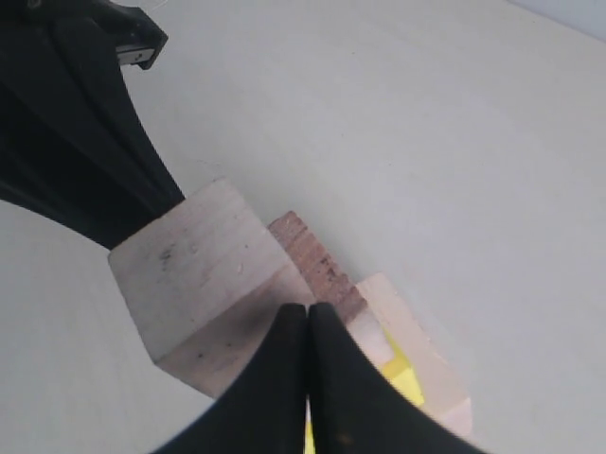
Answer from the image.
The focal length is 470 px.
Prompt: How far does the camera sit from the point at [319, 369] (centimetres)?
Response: about 8.7 centimetres

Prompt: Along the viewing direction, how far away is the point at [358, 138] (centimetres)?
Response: about 44.6 centimetres

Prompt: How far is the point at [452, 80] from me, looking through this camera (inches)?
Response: about 17.8 inches

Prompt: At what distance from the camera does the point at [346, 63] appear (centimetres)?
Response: about 51.6 centimetres

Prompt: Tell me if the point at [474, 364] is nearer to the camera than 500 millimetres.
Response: yes

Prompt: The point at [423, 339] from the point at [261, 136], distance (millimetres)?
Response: about 305 millimetres

